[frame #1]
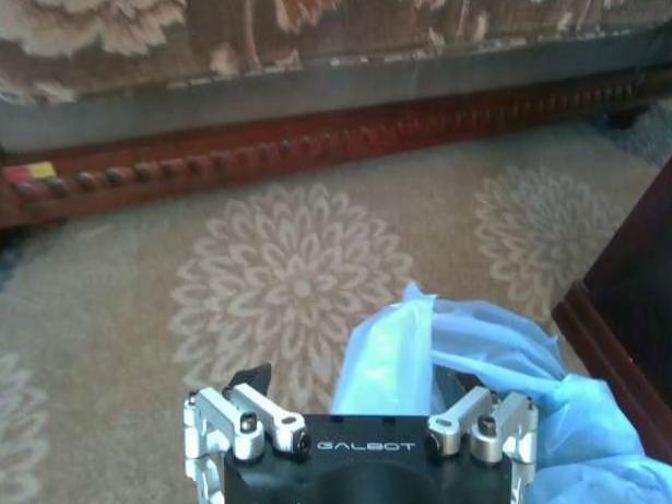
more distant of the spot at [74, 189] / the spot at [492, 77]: The spot at [492, 77].
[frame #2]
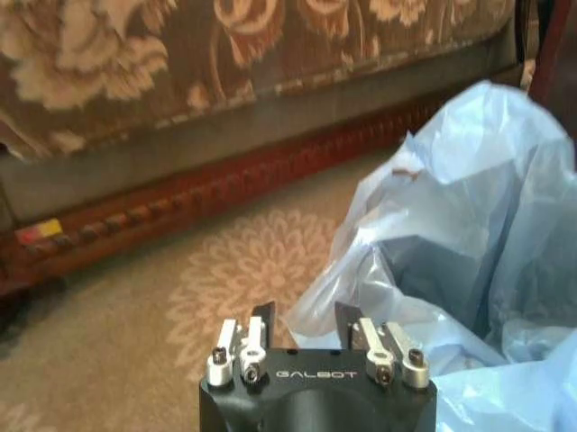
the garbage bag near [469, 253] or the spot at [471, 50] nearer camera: The garbage bag near [469, 253].
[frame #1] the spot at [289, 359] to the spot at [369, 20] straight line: 39.6 centimeters.
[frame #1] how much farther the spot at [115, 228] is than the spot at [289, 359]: 9.9 centimeters.
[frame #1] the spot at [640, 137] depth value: 107.8 centimeters.
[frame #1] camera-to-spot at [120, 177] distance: 57.0 centimeters.
